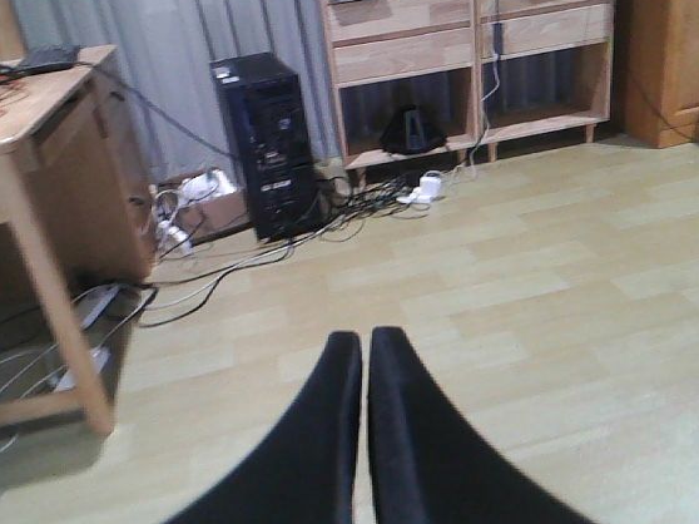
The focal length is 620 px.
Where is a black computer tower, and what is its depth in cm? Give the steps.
Pixel: (258, 87)
Endpoints: (233, 153), (308, 136)
Size in pixels = sqrt((308 - 233)^2 + (153 - 136)^2) = 77 px
Actual size: about 26.0 cm
Depth = focal length * actual size / size in pixels = 620 * 26.0 / 77 = 209.4 cm
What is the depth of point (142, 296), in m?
2.014
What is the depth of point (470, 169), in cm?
264.6
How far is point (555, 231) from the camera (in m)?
2.077
